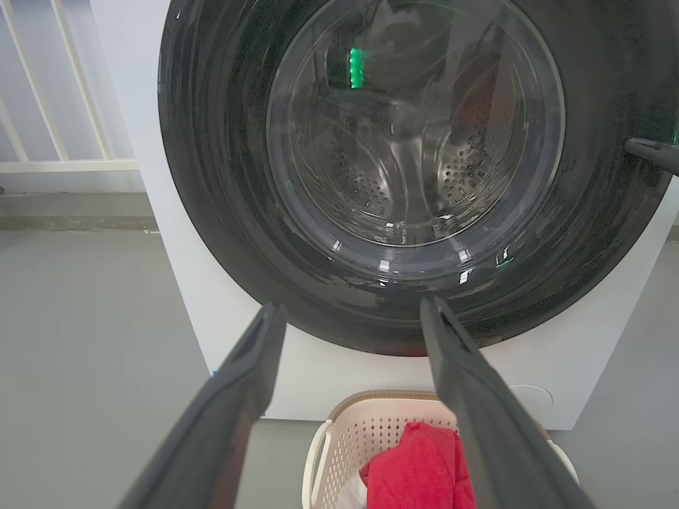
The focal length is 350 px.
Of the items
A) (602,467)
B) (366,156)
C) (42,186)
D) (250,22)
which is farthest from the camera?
(42,186)

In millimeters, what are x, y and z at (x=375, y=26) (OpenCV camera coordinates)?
(31, -193, 282)

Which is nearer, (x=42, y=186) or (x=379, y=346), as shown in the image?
(x=379, y=346)

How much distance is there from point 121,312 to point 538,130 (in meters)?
0.87

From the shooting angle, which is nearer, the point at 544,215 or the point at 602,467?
the point at 544,215

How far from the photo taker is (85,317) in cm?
79.8

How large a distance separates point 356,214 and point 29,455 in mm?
620

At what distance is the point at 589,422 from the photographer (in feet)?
1.70

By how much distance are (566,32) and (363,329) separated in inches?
12.93

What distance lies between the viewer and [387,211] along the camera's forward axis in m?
0.39

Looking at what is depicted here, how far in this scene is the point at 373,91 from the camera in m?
0.32

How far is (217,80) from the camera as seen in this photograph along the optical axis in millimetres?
290

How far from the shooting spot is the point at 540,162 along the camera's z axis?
308mm

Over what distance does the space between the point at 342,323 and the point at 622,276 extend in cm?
31.5

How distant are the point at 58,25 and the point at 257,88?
979mm

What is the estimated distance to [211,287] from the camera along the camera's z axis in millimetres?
427

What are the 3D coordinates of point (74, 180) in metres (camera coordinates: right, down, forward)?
(-0.881, -0.246, 1.172)

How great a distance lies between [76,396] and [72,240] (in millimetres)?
681

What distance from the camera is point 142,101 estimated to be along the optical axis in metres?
0.32

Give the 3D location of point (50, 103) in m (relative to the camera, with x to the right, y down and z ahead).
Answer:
(-0.844, -0.442, 1.011)

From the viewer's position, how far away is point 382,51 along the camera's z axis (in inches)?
11.63

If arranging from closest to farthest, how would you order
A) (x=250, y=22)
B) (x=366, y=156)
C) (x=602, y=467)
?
1. (x=250, y=22)
2. (x=366, y=156)
3. (x=602, y=467)

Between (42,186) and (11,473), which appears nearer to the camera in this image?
(11,473)
